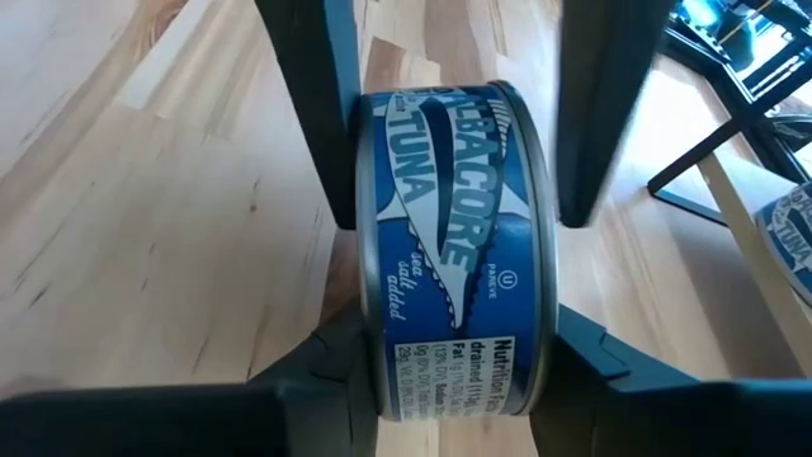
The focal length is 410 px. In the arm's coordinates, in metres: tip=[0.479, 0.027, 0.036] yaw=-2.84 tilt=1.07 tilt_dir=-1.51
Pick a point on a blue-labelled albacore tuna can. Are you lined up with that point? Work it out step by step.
Blue-labelled albacore tuna can: pixel (451, 240)
Where the gripper would land if it went straight down: (396, 352)
Error right in the picture ≈ -0.021 m, ignoring height (the point only appears right of the landing spot because of the viewpoint)
Error up in the picture ≈ -0.011 m, ignoring height (the point only appears above the landing spot because of the viewpoint)
Picture right, in the arm's axes = (cos(yaw), sin(yaw)) = (cos(-2.84), sin(-2.84)) = (-0.955, -0.297)
Picture up, in the arm's axes = (-sin(yaw), cos(yaw)) = (0.297, -0.955)
Move = error right · picture right + error up · picture up = -0.021 · (-0.955, -0.297) + (-0.011) · (0.297, -0.955) = (0.017, 0.017) m
New position = tip + move = (0.479, 0.027) + (0.017, 0.017) = (0.496, 0.044) m
Length of the move = √(0.017² + 0.017²) = 0.024 m
Lined up (within 0.02 m)? 0.024 ≥ 0.02, so no
